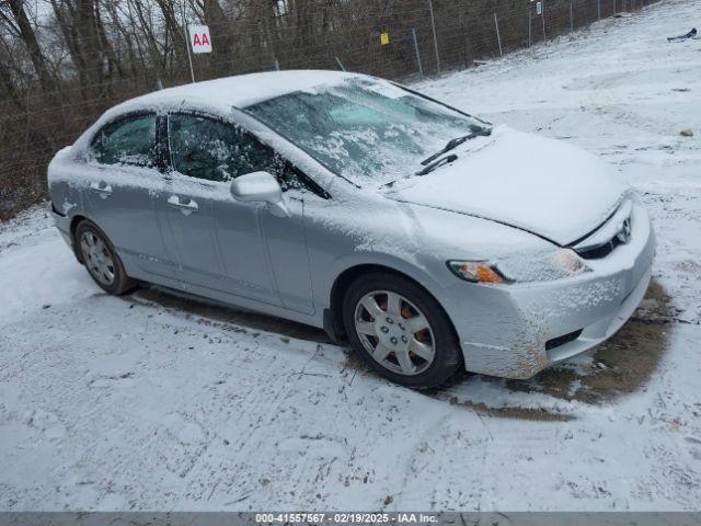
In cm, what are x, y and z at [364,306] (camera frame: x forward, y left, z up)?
(316, -7, -23)

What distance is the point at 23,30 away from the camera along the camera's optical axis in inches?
439

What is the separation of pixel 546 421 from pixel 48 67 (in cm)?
1097

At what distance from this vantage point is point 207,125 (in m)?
3.72

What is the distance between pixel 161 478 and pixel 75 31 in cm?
1190

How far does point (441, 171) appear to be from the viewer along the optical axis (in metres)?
3.31

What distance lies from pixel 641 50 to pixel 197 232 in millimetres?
14020

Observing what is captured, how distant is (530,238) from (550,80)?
35.4 feet

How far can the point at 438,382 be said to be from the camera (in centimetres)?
306

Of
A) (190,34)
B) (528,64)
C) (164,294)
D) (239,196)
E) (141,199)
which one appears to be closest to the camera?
(239,196)

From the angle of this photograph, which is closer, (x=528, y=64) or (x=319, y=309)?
(x=319, y=309)

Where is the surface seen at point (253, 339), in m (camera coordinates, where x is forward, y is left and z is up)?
(3.93, 0.63, -0.49)

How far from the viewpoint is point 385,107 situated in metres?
3.97

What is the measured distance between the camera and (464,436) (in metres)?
2.81

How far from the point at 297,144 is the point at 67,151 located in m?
2.57

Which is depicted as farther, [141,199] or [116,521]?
[141,199]

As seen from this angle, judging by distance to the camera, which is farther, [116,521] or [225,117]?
[225,117]

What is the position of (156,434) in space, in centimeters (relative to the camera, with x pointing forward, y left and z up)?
(316, 101, -89)

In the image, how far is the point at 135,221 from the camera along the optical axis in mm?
4250

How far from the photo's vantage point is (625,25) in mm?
23547

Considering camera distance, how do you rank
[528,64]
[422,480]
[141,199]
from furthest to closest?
[528,64] > [141,199] > [422,480]

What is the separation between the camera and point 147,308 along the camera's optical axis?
463cm

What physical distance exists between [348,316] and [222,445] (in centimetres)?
91
